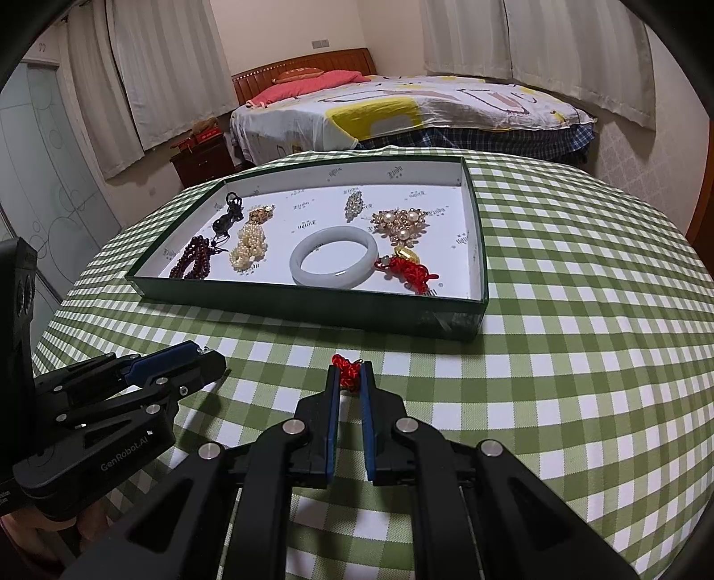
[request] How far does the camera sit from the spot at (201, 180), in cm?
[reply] It's about 178.2 cm away.
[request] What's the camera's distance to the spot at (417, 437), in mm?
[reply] I'd estimate 68 mm.
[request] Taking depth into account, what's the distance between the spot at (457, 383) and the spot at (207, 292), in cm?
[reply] 17.8 cm or so.
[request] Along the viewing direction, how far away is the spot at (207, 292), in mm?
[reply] 185 mm, roughly.
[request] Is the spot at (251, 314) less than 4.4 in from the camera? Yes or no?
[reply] No
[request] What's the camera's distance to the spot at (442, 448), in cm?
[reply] 6.3 cm.
